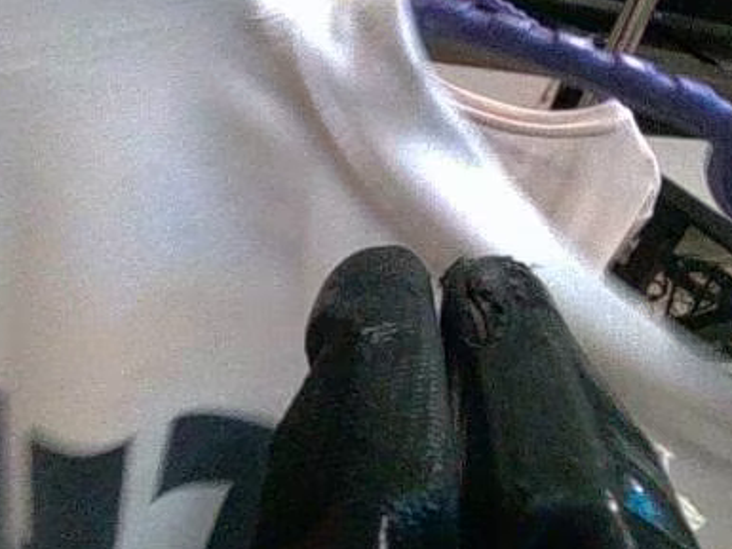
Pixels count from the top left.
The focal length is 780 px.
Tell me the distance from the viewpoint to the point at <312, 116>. about 175 millimetres
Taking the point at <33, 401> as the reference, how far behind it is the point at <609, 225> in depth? about 306 millimetres
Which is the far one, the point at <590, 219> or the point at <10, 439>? the point at <590, 219>
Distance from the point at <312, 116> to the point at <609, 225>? about 387 millimetres
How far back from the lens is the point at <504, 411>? about 68 millimetres
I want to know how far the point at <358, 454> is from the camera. about 63 millimetres
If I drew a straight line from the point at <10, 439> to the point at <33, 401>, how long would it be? about 16 millimetres
